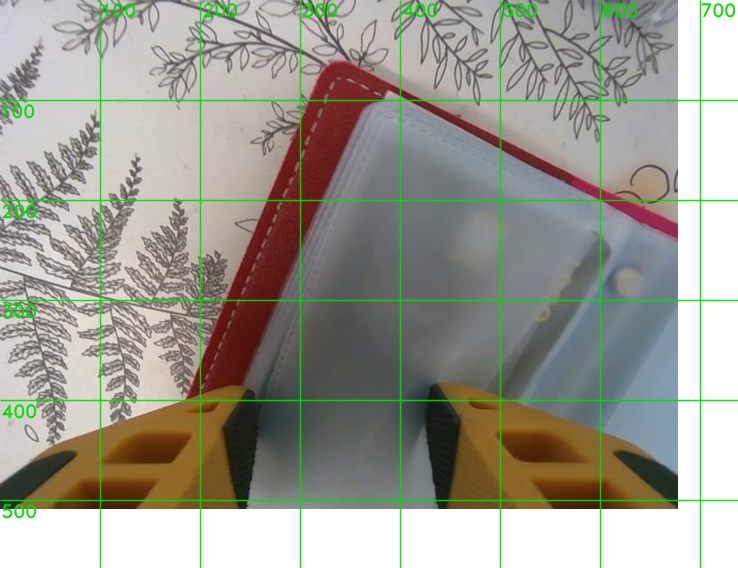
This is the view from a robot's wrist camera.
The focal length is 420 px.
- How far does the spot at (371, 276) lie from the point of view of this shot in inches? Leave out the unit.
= 3.3
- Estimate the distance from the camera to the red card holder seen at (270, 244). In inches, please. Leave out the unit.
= 3.4
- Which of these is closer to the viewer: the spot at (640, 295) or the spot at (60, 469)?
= spot at (60, 469)
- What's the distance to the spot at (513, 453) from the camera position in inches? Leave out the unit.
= 2.8
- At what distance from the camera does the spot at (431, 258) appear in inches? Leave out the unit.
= 3.2
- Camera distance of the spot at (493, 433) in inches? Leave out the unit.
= 2.7
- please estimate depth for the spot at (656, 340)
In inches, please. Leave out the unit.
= 3.7
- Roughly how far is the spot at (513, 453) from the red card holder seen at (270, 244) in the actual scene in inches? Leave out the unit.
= 2.3
